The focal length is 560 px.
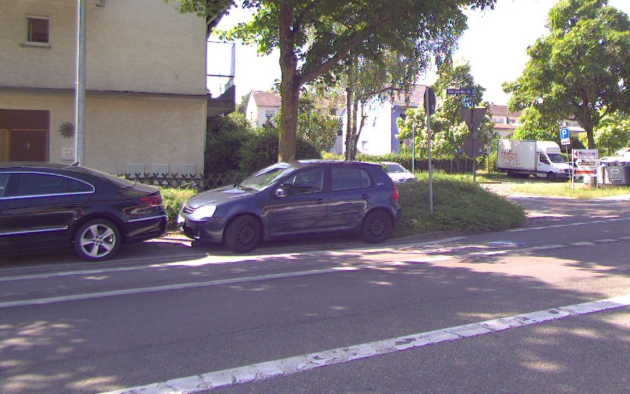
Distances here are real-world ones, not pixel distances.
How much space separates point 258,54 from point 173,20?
12.5 ft

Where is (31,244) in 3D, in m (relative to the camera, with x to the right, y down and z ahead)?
(-3.93, 0.61, 8.29)

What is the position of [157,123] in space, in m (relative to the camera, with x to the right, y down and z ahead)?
(-4.99, -2.29, 18.30)

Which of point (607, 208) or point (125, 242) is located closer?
point (125, 242)

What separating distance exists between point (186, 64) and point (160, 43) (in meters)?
1.00

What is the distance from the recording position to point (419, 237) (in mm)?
10735

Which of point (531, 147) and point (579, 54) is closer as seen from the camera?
point (579, 54)

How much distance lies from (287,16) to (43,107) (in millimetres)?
8709

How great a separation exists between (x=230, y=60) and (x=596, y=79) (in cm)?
1938

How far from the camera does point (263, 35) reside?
15561 mm

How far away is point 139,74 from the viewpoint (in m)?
18.0

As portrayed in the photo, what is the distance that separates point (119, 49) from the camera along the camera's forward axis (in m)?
17.8

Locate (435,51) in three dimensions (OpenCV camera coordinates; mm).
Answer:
(4810, -5533, 21457)

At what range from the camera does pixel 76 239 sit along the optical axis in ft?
28.2

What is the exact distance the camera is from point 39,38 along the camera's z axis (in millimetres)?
19543

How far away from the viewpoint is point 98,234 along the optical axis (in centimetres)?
875

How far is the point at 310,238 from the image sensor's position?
10499mm

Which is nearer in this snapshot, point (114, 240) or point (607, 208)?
point (114, 240)

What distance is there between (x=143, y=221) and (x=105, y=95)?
10067 millimetres

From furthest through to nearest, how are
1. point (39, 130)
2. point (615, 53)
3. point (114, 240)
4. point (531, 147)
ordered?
point (531, 147)
point (615, 53)
point (39, 130)
point (114, 240)

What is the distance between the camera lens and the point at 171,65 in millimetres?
18241

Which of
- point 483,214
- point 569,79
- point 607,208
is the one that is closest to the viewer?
point 483,214

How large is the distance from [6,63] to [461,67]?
35728 mm
